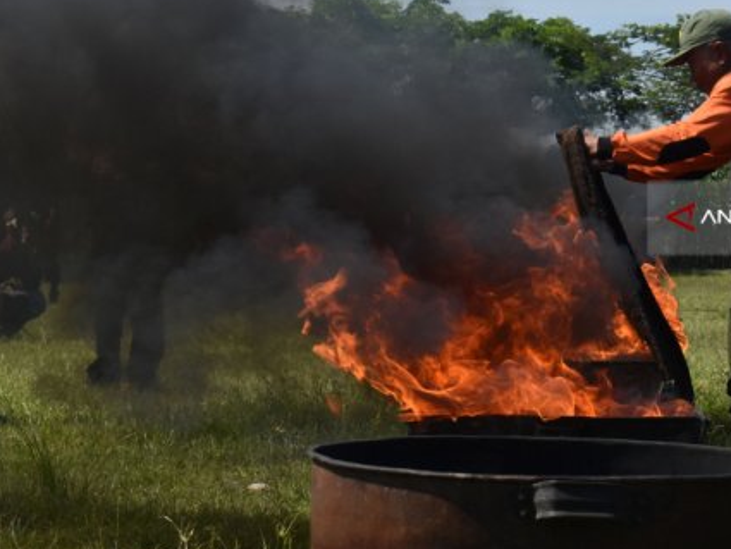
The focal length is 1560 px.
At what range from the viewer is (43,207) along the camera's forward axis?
707cm

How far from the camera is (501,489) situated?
266cm

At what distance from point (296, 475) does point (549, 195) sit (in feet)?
5.34

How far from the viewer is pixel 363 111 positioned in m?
6.71

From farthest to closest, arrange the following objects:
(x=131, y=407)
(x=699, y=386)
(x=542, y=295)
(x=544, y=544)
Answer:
(x=699, y=386)
(x=131, y=407)
(x=542, y=295)
(x=544, y=544)

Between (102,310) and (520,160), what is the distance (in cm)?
275

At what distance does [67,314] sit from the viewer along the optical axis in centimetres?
947

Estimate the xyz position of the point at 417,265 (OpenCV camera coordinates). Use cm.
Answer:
(21, -4, 635)

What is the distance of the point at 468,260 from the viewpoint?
6221mm

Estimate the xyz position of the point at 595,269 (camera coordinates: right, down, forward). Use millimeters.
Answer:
(874, -19, 5878)

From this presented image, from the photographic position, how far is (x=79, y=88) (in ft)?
21.6

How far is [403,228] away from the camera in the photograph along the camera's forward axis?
21.2 ft

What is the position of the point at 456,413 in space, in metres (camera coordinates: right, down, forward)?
(0.34, 0.52, 5.83)

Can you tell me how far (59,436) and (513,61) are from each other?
2992 mm

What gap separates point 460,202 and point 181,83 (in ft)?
4.21

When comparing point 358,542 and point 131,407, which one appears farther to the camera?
point 131,407

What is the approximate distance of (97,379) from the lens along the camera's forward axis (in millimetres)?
8682

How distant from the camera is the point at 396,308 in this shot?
19.9ft

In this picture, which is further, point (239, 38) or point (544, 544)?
point (239, 38)

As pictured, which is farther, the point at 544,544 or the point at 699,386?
the point at 699,386

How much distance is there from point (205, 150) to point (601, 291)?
1806mm

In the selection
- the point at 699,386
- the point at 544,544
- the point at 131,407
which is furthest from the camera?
the point at 699,386

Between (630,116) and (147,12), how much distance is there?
3002cm
